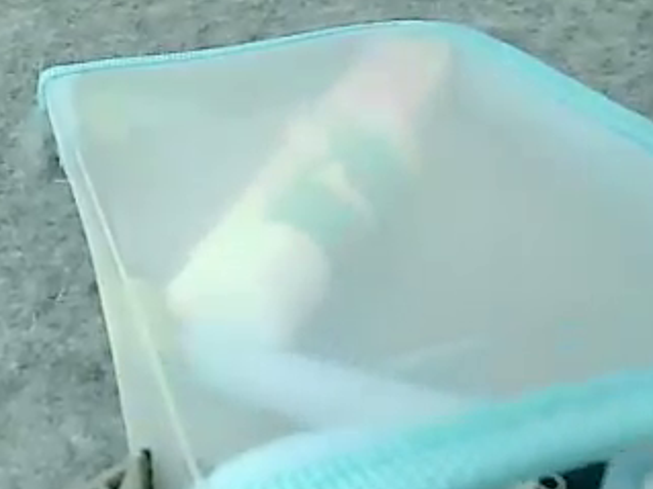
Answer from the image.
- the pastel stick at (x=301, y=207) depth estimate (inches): 8.4
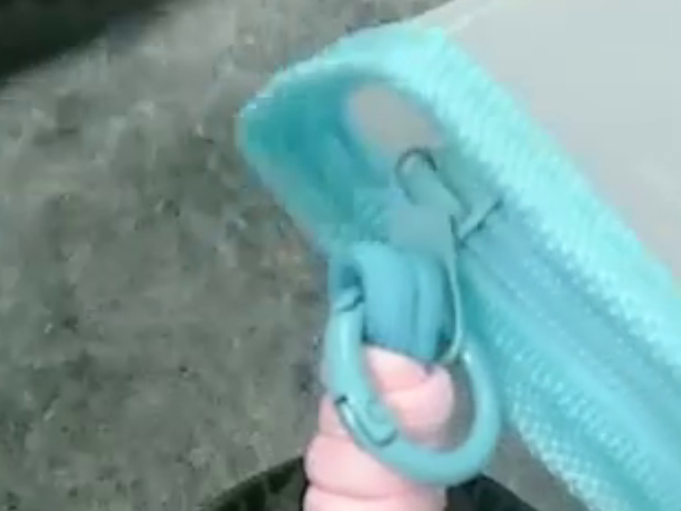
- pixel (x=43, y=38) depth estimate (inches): 4.5
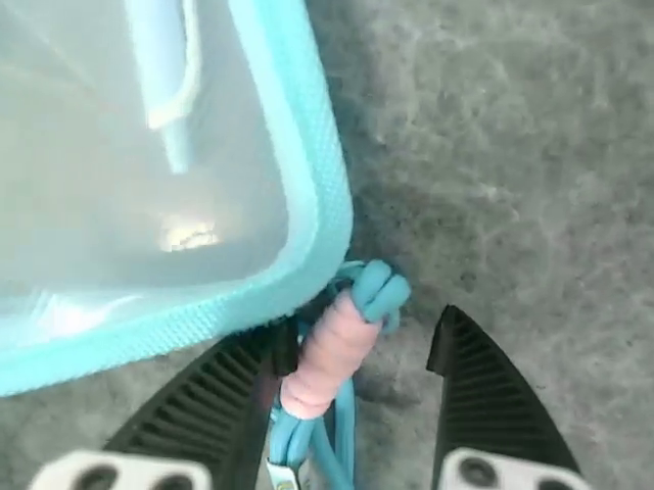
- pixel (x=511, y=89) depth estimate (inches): 4.3
